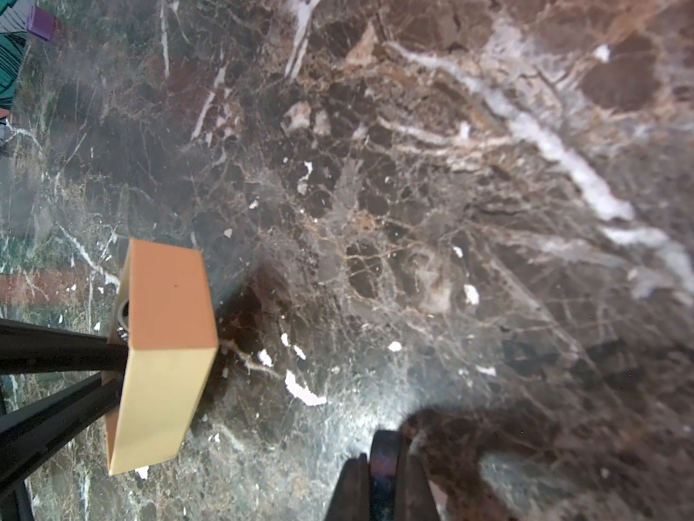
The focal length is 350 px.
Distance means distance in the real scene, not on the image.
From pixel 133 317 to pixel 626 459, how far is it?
14.1cm

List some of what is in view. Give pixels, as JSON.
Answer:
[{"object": "dark ring", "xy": [382, 446]}]

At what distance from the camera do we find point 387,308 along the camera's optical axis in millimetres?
114

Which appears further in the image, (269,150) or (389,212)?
(269,150)

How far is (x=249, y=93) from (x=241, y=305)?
0.093m

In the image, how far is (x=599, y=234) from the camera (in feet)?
0.264

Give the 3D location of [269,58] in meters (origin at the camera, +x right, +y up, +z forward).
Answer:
(-0.034, 0.085, 0.167)

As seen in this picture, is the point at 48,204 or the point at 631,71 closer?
the point at 631,71

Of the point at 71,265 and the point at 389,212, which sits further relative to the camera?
the point at 71,265

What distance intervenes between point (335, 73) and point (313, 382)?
0.110 metres

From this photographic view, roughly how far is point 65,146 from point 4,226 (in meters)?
0.175

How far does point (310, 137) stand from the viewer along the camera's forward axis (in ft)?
0.475

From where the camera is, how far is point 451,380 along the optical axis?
98mm

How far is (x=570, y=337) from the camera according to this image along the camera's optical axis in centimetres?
8.2

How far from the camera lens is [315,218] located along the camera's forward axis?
0.138 meters

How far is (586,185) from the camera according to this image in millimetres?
84

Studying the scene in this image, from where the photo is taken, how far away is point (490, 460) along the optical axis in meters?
0.089

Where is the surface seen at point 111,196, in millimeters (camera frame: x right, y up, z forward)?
(-159, 40, 257)
